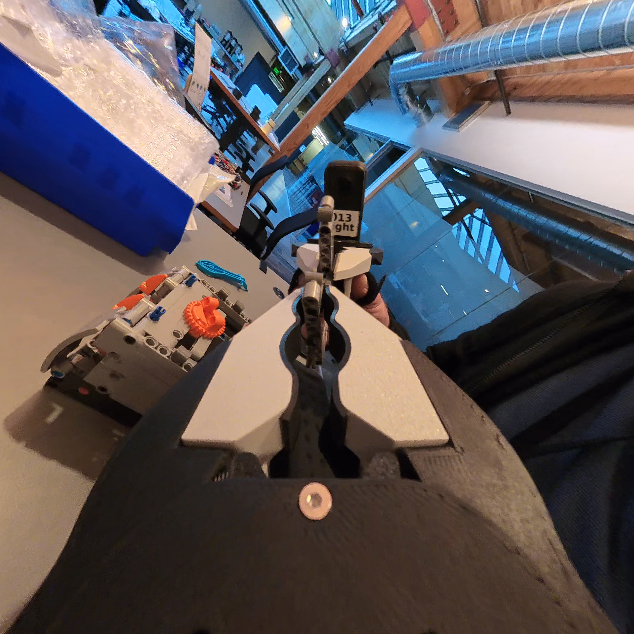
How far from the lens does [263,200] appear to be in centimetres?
410.5

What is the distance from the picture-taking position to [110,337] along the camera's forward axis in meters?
0.14

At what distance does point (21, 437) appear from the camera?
0.15 metres

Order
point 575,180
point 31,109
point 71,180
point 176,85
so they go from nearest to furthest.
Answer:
point 31,109 → point 71,180 → point 176,85 → point 575,180

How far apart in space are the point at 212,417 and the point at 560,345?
15.14 inches

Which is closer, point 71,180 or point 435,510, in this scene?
point 435,510

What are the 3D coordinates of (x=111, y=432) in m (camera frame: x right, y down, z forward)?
(-0.147, 0.082, 0.189)

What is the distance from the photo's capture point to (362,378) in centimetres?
8.0

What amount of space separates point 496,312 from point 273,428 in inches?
97.11

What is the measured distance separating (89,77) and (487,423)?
1.339 feet

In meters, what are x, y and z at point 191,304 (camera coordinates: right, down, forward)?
(-0.085, -0.009, 0.181)

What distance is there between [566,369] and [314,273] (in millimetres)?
335

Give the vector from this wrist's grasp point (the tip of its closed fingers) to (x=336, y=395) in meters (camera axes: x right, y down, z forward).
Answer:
(0.005, 0.037, -0.077)

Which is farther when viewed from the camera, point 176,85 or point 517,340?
point 176,85

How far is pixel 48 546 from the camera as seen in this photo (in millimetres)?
138

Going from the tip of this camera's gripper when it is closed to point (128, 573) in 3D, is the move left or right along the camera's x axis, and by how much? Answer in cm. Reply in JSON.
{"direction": "left", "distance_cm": 2.9}

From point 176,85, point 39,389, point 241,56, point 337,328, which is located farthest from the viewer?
point 241,56

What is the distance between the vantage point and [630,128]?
1.86 m

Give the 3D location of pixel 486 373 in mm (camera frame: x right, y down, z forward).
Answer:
(214, 72, 336)

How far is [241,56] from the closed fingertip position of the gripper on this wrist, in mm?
6643

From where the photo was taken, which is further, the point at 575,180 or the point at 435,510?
the point at 575,180

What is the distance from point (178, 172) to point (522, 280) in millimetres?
2501

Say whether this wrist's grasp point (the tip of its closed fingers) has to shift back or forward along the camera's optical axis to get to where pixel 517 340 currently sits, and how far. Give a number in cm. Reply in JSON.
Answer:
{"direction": "forward", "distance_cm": 19.6}

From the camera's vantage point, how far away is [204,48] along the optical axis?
155.0cm

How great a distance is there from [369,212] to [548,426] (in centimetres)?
449.8

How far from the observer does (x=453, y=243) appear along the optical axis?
8.964 ft

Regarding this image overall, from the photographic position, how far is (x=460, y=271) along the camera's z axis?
2.51 m
